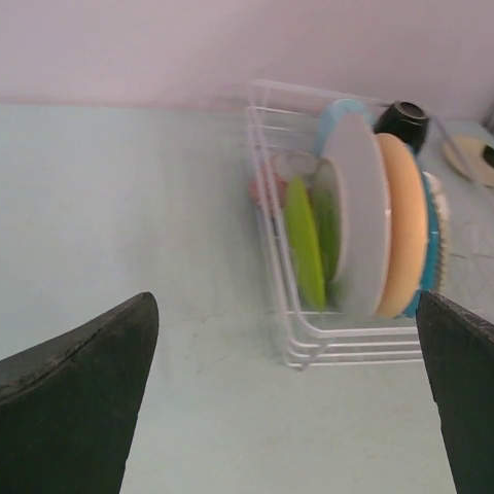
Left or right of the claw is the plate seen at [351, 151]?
Right.
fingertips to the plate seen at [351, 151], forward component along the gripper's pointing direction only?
9.5in.
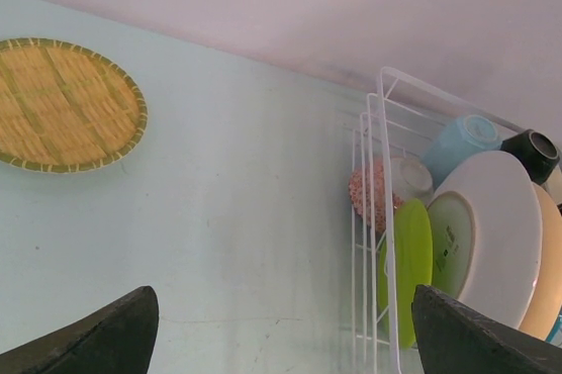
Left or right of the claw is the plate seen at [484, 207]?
Right.
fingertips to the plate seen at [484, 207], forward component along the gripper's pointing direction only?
6.7in.
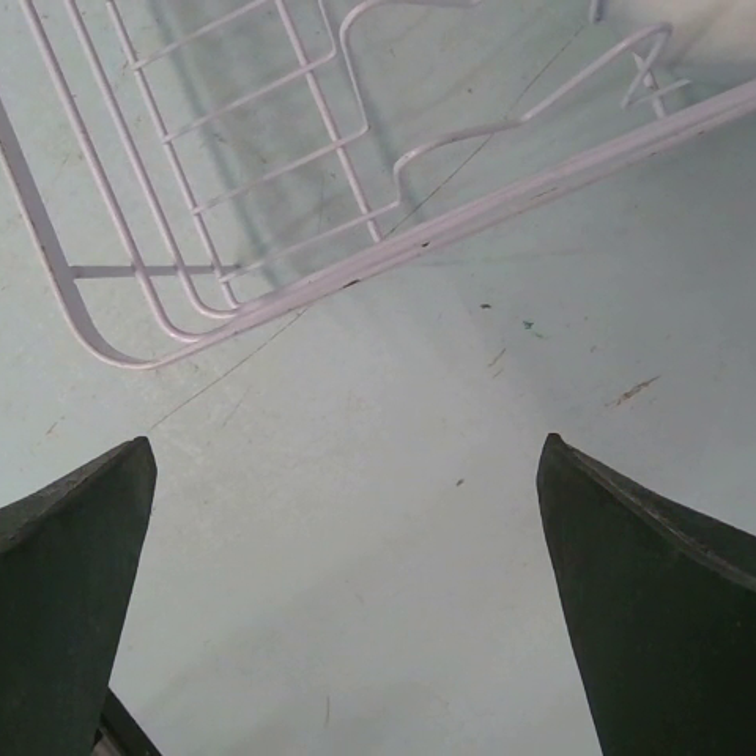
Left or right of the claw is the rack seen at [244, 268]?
Left.
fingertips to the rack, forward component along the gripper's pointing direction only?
5.3in.
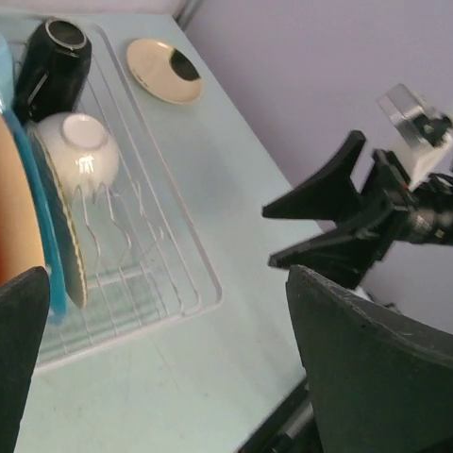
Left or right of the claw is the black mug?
Left.
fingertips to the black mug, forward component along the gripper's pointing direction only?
13.8in.
